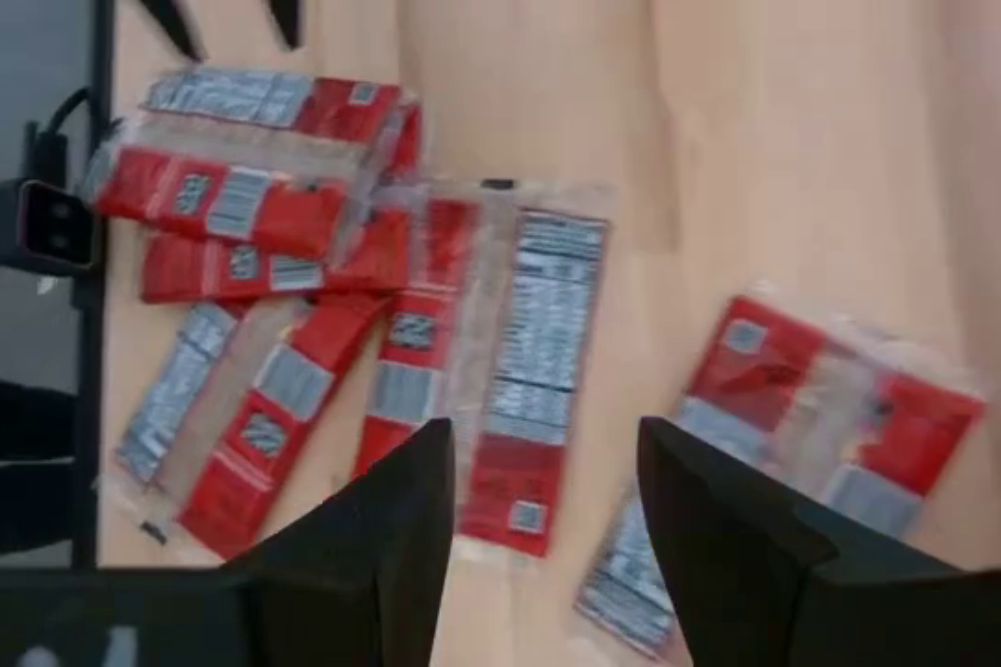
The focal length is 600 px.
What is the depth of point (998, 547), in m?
0.241
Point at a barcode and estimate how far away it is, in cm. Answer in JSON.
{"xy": [230, 221], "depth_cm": 30.3}
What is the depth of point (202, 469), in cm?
31.2
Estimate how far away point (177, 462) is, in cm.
31.8
